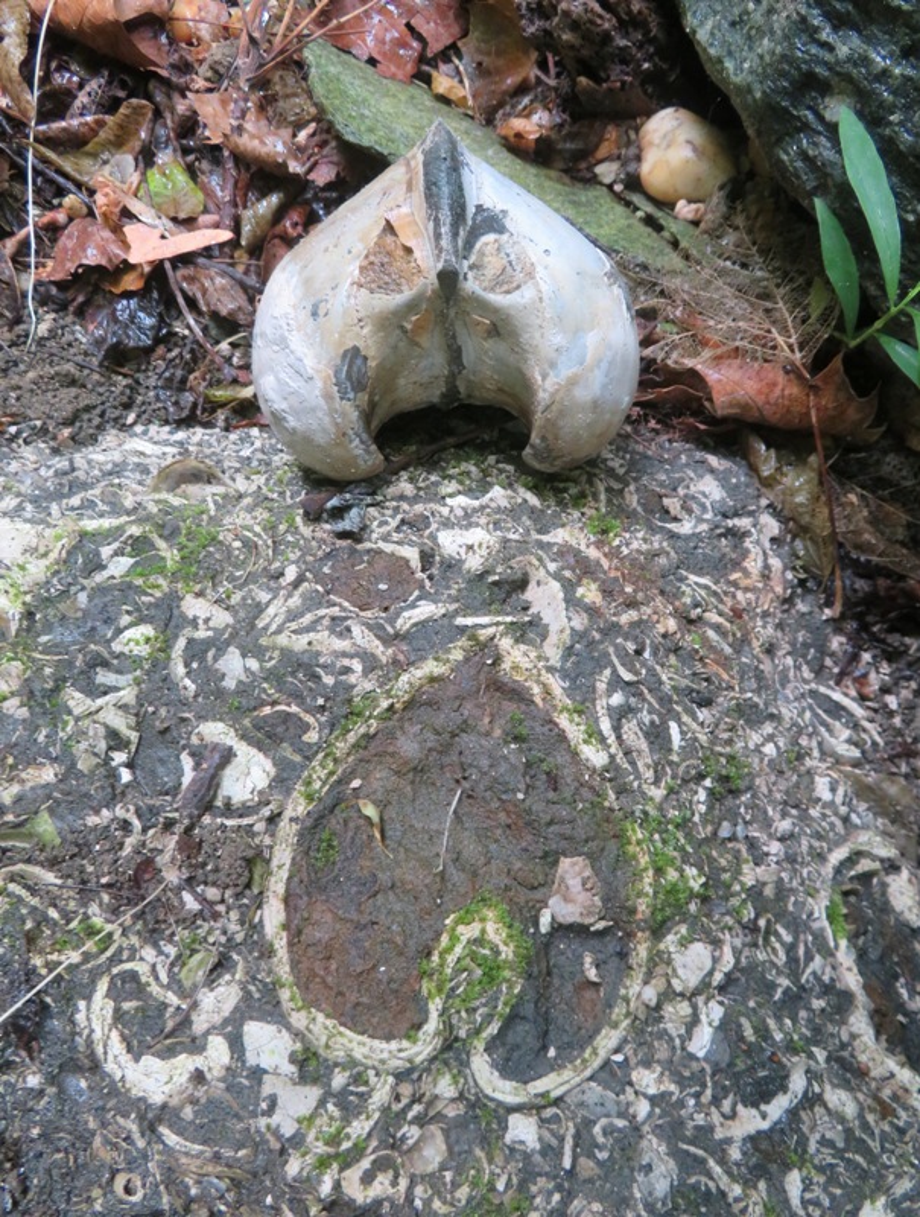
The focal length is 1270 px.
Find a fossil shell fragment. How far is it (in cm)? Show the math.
Location: (444, 318)
Endpoints: (256, 324), (630, 309)
Size in pixels = sqrt((630 - 256)**2 + (324 - 309)**2) = 374 px
Real size ~ 8.7 cm
Distance = focal length * real size / size in pixels = 1270 * 8.7 / 374 = 29.5 cm
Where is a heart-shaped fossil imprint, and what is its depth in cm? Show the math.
Location: (463, 886)
Endpoints: (444, 657), (490, 1096)
Size in pixels = sqrt((490 - 444)**2 + (1096 - 657)**2) = 441 px
Real size ~ 9.6 cm
Distance = focal length * real size / size in pixels = 1270 * 9.6 / 441 = 27.6 cm
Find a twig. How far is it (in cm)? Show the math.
Location: (829, 502)
Endpoints: (811, 381), (841, 612)
Size in pixels = sqrt((841 - 811)**2 + (612 - 381)**2) = 233 px
Real size ~ 6.3 cm
Distance = focal length * real size / size in pixels = 1270 * 6.3 / 233 = 34.3 cm
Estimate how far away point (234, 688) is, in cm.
29.3
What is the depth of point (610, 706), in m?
0.296
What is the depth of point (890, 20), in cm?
28.4
